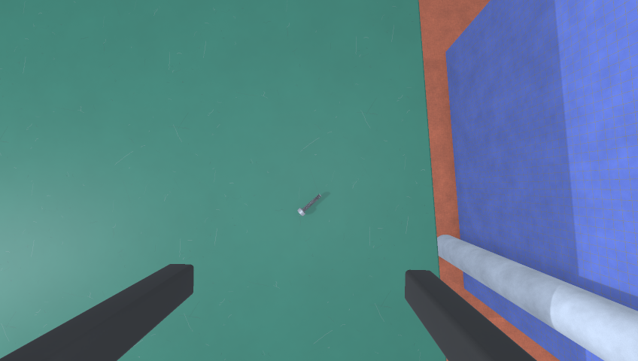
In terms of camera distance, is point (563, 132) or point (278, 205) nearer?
point (278, 205)

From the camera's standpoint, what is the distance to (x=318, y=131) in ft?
1.362

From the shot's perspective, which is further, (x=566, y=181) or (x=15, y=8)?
(x=566, y=181)

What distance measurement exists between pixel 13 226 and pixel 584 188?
95.6 centimetres

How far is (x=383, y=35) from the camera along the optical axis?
0.415m

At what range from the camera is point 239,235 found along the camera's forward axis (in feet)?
1.365

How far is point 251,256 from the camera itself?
0.415 m

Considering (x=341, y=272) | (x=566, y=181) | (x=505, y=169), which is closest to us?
(x=341, y=272)

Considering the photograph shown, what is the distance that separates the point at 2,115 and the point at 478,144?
1093 millimetres

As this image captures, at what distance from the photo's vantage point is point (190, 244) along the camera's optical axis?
41.8 centimetres

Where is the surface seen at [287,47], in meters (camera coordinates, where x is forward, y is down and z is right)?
(0.419, -0.190, -0.044)

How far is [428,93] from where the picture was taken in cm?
113.6

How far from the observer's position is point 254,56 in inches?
16.56

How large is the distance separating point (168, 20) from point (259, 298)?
41.8 cm

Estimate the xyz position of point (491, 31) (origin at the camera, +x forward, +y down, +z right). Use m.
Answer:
(0.825, -0.417, 0.483)

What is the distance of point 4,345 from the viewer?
0.425 metres

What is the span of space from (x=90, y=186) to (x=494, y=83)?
3.140 feet

